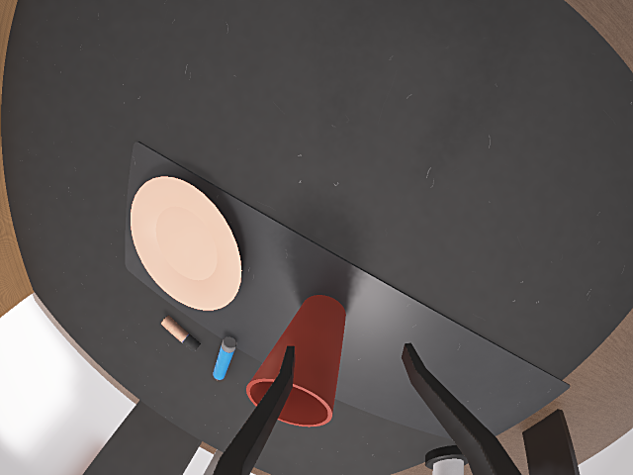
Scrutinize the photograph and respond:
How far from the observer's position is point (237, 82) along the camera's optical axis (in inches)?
7.77

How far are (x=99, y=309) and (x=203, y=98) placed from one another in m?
0.52

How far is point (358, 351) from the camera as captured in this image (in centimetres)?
28.3

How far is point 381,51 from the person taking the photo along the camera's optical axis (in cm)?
16.3

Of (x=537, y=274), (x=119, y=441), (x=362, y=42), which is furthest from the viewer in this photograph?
(x=119, y=441)

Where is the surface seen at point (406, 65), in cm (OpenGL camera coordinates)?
(6.5, 12.4, -16.3)

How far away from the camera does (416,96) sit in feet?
0.56

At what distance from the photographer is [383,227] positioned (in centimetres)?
22.0

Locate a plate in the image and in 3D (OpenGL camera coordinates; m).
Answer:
(185, 243), at (-0.144, -0.007, -0.277)

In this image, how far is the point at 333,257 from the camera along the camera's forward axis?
0.789 ft

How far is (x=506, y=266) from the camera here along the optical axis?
0.20 metres

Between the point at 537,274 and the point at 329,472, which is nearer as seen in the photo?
the point at 537,274

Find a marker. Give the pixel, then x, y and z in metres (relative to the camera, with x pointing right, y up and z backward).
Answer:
(225, 357), at (-0.122, -0.160, -0.326)

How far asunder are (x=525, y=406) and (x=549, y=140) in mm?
370

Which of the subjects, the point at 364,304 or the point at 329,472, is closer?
the point at 364,304

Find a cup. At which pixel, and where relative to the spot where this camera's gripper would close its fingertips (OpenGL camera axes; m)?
(312, 362), offset (-0.021, -0.026, -0.042)

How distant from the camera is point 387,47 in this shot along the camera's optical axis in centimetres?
16.0

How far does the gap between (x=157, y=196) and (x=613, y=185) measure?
0.45 m

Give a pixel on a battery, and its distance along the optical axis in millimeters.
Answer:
[180,333], 346 millimeters

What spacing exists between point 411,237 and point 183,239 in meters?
0.23

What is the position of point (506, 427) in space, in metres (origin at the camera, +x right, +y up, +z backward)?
(0.313, -0.311, -0.293)
